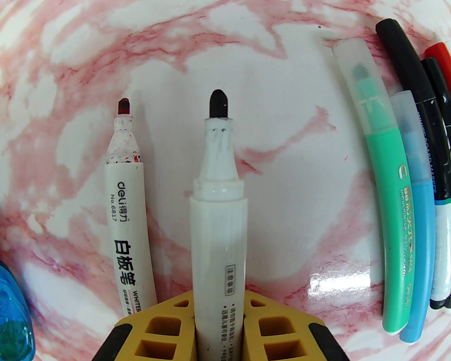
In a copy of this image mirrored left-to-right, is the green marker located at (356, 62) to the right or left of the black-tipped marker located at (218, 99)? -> Left
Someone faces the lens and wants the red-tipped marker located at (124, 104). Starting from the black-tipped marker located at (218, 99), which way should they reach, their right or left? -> Right
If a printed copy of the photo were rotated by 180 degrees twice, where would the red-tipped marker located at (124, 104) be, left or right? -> Left
